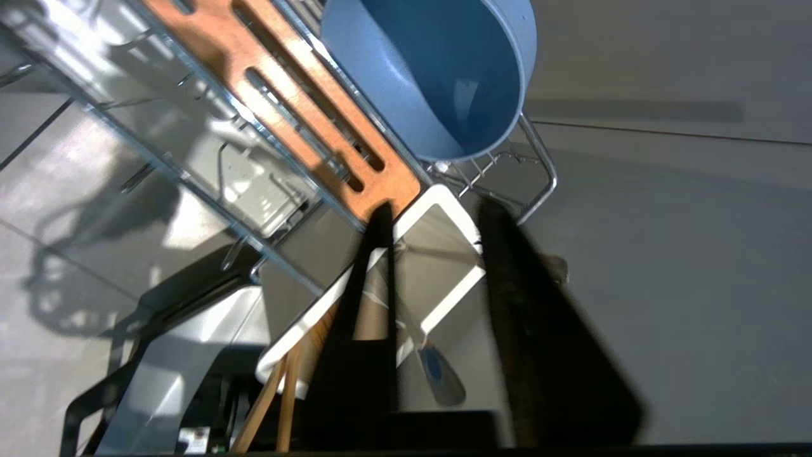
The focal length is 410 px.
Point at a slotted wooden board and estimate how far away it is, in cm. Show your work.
Location: (221, 42)
Endpoints: (259, 119), (318, 59)
Apparent size = sqrt((318 - 259)^2 + (119 - 59)^2) = 84 px
Actual size: about 4.1 cm
Distance from the camera = focal length * actual size / apparent size = 410 * 4.1 / 84 = 20.0 cm
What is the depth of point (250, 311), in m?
0.578
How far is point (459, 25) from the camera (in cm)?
21.3
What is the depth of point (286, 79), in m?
0.200
